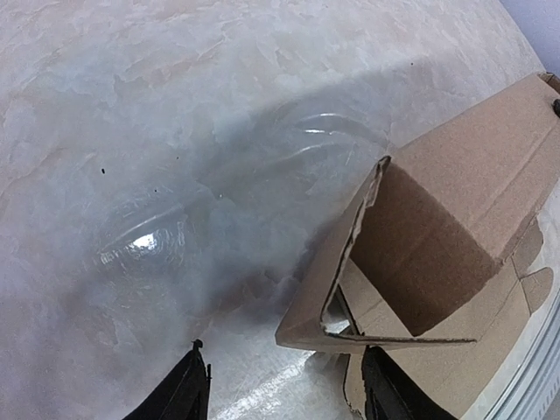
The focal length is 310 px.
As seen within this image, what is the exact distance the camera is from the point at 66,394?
0.396 feet

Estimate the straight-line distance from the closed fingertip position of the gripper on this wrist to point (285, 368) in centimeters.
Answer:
7.7

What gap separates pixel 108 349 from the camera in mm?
135

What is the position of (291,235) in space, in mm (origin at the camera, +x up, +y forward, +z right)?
(-14, 177, 6)

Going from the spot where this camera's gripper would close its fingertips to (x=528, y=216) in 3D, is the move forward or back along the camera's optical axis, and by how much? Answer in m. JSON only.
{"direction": "back", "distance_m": 0.018}

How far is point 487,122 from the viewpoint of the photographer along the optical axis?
10.5cm

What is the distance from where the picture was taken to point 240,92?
0.18 m

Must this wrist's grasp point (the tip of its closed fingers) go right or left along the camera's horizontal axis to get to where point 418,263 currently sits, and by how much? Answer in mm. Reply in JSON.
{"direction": "right", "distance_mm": 43}

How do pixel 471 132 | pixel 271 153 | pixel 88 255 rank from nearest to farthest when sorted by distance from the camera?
pixel 471 132
pixel 88 255
pixel 271 153

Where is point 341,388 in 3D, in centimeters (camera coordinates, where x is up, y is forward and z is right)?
(-11.0, 16.8, 3.8)

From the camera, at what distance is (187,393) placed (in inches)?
2.87

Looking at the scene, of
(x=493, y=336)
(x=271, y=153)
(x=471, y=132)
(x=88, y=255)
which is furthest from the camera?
(x=493, y=336)

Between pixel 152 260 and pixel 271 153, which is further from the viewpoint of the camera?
pixel 271 153

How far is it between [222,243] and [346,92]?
5.40 inches

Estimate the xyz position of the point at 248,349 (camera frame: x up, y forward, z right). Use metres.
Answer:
(-0.076, 0.157, -0.018)

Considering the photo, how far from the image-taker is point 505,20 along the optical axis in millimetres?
363

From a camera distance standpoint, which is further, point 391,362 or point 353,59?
point 353,59

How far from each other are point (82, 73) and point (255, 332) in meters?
0.19

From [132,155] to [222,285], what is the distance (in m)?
0.09

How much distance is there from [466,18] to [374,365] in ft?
1.43

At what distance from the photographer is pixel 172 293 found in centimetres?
15.1

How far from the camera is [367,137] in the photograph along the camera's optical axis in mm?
206

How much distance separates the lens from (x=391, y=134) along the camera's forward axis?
0.21 meters

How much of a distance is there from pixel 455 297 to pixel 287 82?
167 millimetres

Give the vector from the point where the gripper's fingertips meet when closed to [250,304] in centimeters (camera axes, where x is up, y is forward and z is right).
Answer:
(0.0, 6.8, -1.8)

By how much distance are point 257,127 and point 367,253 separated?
0.11m

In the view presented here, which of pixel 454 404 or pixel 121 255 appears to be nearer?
pixel 121 255
